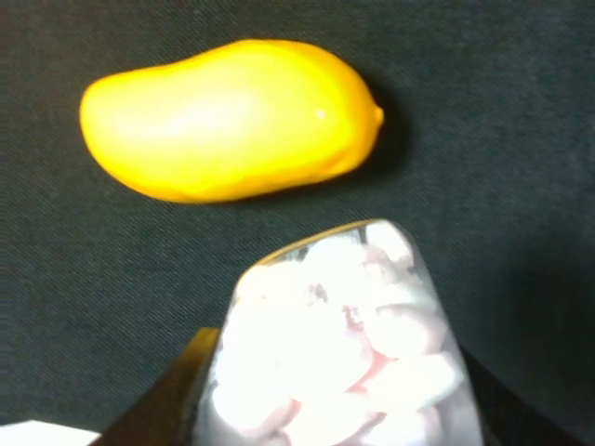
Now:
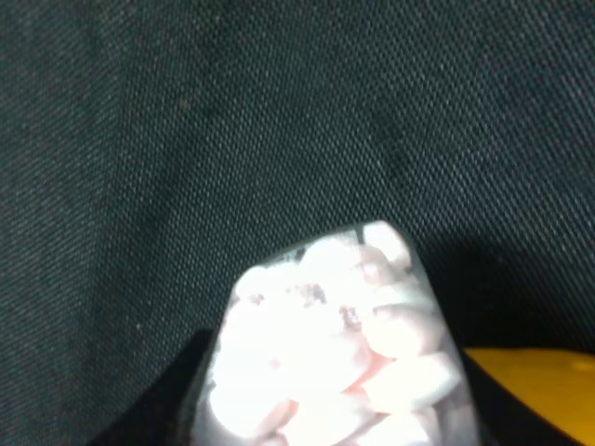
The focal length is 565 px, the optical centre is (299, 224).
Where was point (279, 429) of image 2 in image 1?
moved
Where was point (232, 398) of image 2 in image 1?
moved
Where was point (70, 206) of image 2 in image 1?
out of view
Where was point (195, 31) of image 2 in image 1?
out of view
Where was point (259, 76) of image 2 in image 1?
out of view
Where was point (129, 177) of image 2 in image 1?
out of view
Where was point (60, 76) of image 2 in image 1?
out of view
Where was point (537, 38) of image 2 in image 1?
out of view
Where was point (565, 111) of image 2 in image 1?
out of view
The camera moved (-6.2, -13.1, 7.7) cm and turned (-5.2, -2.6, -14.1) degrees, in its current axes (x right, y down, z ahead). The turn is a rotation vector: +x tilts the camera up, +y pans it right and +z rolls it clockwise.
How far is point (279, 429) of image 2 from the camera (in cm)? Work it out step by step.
Same point in image 1: it moved, so can't triangulate
Estimated depth ≈ 8.7 cm
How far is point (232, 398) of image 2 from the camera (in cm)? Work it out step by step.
Same point in image 1: it moved, so can't triangulate
Estimated depth ≈ 8.9 cm
